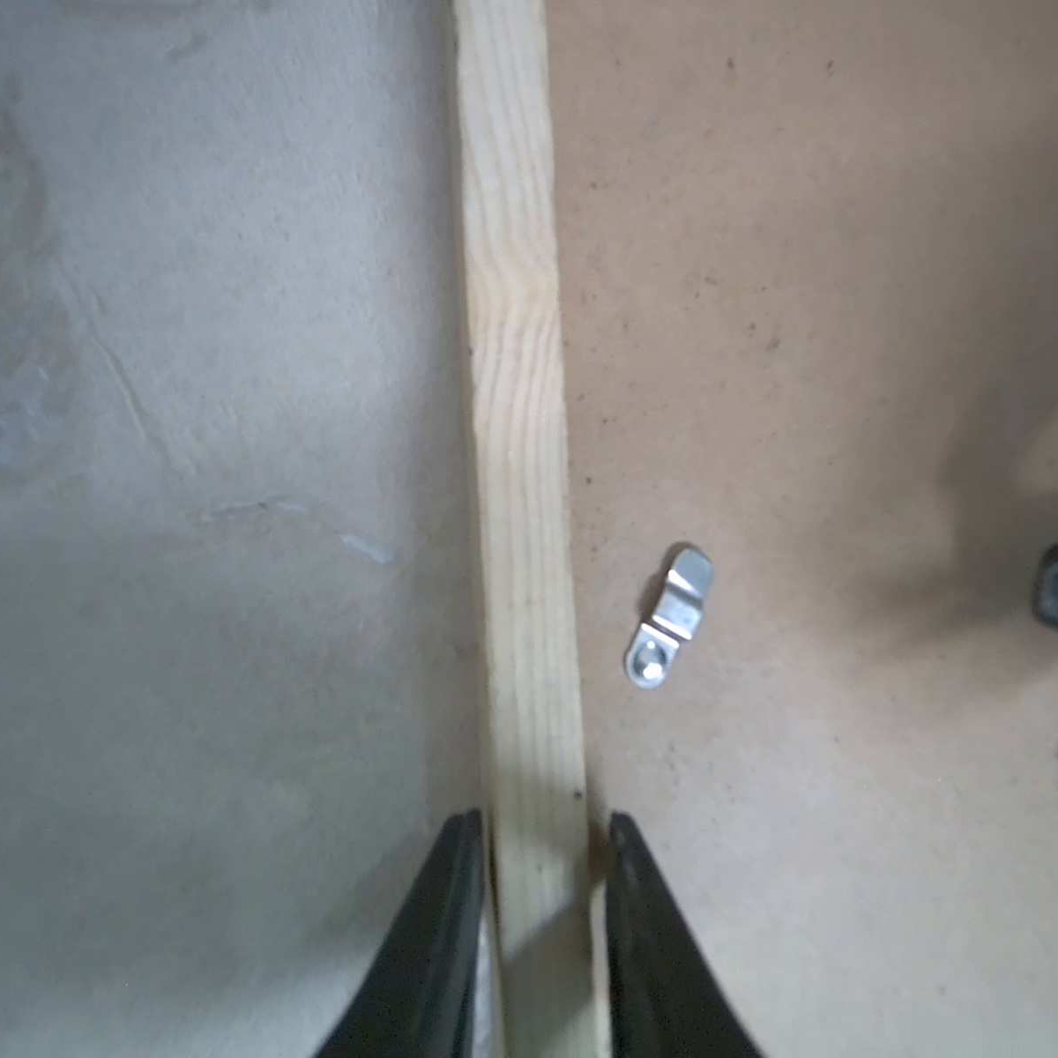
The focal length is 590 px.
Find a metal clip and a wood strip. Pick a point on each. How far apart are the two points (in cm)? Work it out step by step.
Metal clip: at (675, 614), depth ≈ 10.9 cm
Wood strip: at (534, 733), depth ≈ 9.0 cm
Offset across the image ≈ 2.9 cm
Depth offset = 10.9 - 9.0 = 1.9 cm
Total distance = √(offset across the image² + depth offset²) = √(2.9² + 1.9²) = 3.5 cm
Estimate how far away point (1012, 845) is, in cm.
12.2
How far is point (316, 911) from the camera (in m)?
0.10
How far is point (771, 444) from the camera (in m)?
0.11
